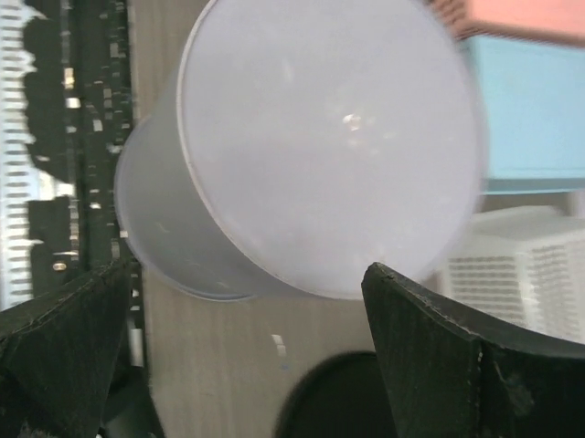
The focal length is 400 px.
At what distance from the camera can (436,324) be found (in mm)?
94

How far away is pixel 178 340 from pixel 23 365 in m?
0.37

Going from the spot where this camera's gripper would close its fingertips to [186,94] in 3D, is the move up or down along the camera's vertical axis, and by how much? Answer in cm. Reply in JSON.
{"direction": "up", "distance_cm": 7.7}

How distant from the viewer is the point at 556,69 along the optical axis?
1.904 ft

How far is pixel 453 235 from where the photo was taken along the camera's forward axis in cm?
23.7

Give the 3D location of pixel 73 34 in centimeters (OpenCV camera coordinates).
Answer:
(-23.8, -20.2, 40.8)

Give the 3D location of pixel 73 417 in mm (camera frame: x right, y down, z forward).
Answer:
(-57, 52, 96)

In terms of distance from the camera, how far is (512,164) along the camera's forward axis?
0.53 metres

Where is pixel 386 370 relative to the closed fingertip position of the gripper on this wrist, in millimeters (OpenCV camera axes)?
(47, 28, -21)

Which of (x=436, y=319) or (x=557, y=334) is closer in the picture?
(x=436, y=319)

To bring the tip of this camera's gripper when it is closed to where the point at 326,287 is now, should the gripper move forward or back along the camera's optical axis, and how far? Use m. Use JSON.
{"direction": "forward", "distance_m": 0.051}

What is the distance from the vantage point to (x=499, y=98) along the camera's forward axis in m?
0.53

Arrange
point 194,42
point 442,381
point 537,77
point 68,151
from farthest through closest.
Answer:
point 537,77
point 68,151
point 194,42
point 442,381

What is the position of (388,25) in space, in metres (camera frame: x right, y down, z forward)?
(0.054, -0.111, 0.232)

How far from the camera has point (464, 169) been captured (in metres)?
0.24

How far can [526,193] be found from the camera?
2.150ft

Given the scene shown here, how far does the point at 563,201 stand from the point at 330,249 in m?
0.65

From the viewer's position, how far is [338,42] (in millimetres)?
216

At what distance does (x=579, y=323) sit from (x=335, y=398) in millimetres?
318

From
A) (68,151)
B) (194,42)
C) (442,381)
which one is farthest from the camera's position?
(68,151)

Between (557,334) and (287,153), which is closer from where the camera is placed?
(287,153)

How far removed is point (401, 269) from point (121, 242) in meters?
0.31

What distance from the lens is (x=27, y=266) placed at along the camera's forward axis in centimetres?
37.1

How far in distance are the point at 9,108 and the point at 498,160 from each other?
568 millimetres

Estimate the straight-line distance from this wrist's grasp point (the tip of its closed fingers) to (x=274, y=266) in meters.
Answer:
0.04

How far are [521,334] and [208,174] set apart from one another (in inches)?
5.27

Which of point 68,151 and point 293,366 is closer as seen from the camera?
point 68,151
